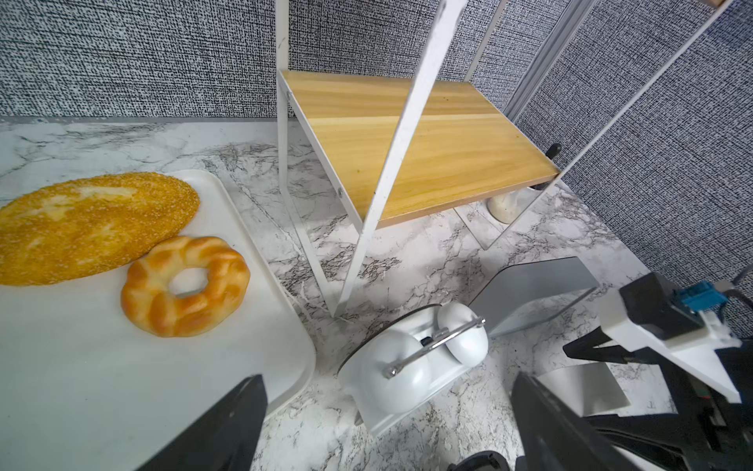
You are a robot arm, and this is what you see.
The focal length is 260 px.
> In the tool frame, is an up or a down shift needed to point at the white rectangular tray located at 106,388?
Move down.
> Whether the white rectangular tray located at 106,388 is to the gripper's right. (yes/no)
no
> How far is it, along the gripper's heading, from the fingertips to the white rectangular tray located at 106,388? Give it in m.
That'd be 0.076 m.
